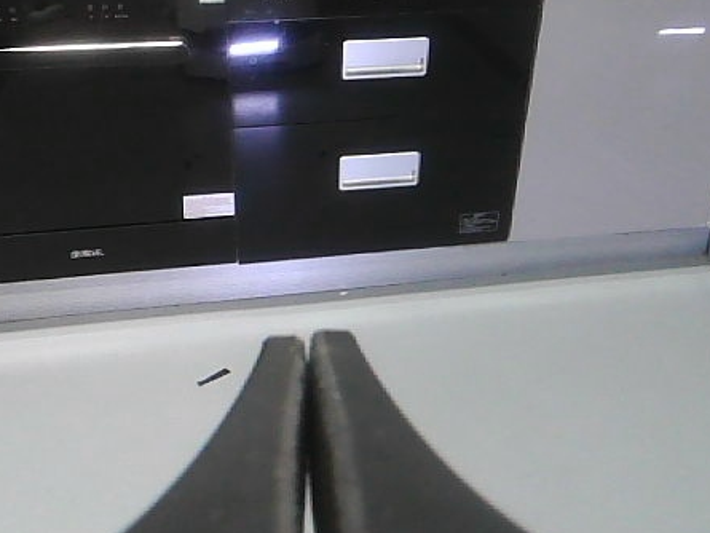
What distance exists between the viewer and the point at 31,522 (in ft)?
3.961

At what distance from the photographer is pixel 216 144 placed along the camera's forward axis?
1463 mm

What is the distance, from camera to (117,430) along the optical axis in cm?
137.0

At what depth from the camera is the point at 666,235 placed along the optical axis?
6.008 feet

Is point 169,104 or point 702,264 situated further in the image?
point 702,264

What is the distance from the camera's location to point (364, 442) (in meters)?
0.088

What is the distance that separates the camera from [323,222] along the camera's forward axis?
1.614 metres

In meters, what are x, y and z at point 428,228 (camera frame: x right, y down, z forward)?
(0.153, -0.079, 1.681)

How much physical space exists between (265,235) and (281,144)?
0.205 m

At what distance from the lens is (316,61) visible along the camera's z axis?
4.645 feet

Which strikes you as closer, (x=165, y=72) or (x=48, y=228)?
(x=165, y=72)

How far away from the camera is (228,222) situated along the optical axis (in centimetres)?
156.5

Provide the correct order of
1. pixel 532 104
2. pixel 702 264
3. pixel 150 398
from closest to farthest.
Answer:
pixel 150 398, pixel 532 104, pixel 702 264

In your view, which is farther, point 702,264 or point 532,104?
point 702,264

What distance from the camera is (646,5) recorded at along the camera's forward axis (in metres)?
1.492

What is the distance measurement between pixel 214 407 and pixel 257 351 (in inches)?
6.61

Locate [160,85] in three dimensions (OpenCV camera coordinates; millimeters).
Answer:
(-345, -320, 1374)

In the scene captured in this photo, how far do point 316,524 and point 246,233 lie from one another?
4.890ft

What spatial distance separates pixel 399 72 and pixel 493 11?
0.658ft

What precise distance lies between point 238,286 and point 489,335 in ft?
1.695

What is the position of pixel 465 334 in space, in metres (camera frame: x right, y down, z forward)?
(0.217, 0.133, 1.624)

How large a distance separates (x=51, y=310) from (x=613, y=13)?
1233 millimetres

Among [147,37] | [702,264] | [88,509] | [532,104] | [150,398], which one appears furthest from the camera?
[702,264]
